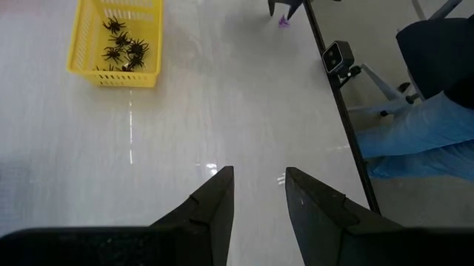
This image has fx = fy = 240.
How far ahead along the tool axis is the yellow basket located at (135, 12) from the TCP? Roughly is fine. 13 inches
Robot self-check: advance 10 inches in gripper direction; still short of the small purple decoration? Answer yes or no. yes
left or right of the gripper, the yellow basket? left
Before approaching the small purple decoration, how far must I move horizontally and vertically to be lined up? Roughly is fine. 3 inches to the right, then 4 inches up
